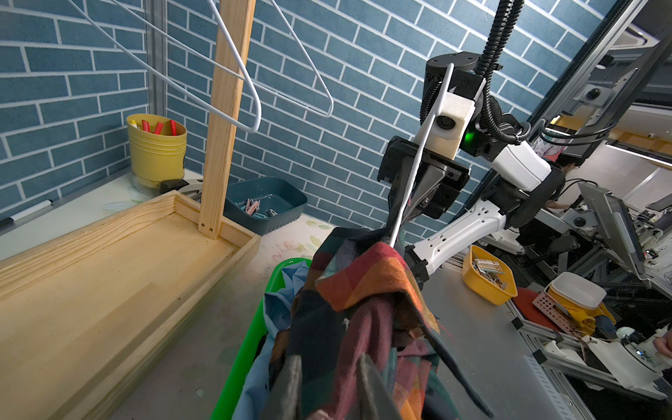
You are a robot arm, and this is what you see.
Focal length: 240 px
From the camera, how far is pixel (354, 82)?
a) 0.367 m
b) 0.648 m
b) 0.648 m

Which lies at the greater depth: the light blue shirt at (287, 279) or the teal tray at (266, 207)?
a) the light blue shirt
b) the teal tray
b) the teal tray

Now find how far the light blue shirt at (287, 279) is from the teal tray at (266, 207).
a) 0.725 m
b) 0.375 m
b) 0.375 m

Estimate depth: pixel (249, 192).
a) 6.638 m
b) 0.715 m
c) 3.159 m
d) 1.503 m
b) 0.715 m

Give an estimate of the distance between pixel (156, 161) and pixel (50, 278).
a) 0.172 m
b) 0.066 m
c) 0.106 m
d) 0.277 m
d) 0.277 m

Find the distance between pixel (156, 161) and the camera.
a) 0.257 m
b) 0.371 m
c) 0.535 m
c) 0.535 m

